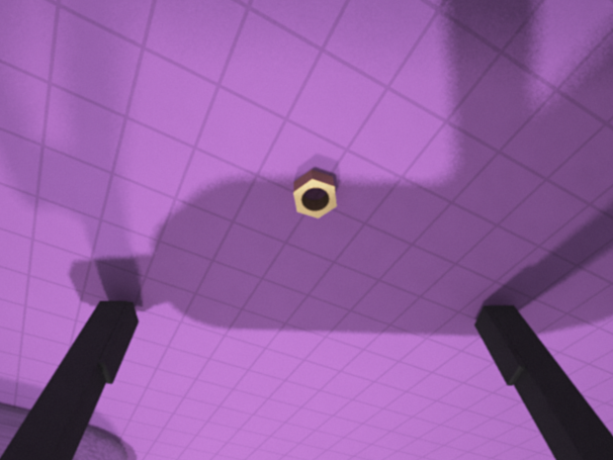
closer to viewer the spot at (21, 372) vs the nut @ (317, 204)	the nut @ (317, 204)
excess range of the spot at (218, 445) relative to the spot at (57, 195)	9.0 cm
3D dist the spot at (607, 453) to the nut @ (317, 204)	8.3 cm
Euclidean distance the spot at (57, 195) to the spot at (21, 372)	9.3 cm
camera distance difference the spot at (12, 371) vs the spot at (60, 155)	5.4 cm
